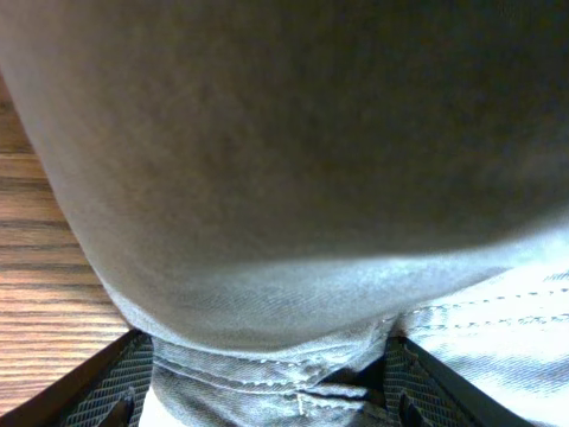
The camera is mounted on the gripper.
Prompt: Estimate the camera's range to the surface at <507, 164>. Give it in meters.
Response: Roughly 0.067m.

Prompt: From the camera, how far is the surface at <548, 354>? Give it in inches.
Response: Somewhere near 3.8in.

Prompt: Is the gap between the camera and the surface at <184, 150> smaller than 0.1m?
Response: Yes.

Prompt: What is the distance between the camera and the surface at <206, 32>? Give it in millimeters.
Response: It's roughly 51mm from the lens.

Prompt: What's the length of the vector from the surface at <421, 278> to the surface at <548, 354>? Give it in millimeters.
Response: I'd say 49mm.

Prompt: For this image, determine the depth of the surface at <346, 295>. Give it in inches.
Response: 3.2in or so.

